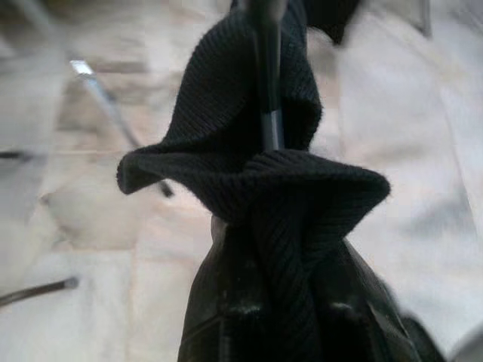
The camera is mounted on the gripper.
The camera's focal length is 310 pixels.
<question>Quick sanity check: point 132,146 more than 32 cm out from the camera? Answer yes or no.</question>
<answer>yes</answer>
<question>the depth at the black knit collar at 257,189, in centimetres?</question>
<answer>approximately 5.7 cm</answer>
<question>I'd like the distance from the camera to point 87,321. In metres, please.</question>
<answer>approximately 0.723 m</answer>
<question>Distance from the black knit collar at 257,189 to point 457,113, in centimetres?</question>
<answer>approximately 111.3 cm</answer>
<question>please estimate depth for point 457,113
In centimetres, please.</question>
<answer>approximately 93.9 cm</answer>
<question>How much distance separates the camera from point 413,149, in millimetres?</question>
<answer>approximately 889 mm</answer>
